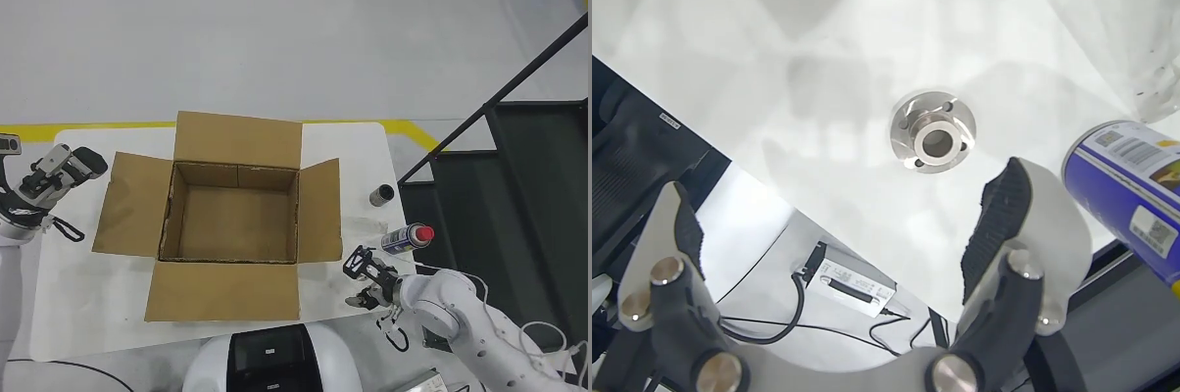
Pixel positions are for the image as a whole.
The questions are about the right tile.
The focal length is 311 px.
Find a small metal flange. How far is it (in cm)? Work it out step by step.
Pixel: (932, 142)
Opposite edges: (888, 132), (976, 132)
Apparent span = 976 - 888 = 88 px
Physical span ≈ 5.8 cm
Depth = focal length · physical span / apparent span = 311 · 5.8 / 88 = 20.5 cm
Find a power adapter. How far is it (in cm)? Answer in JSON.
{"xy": [856, 287], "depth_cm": 95.6}
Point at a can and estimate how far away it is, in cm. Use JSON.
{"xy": [1167, 219], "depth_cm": 13.4}
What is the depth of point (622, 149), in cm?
55.7
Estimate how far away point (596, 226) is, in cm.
51.8
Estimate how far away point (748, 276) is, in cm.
100.1
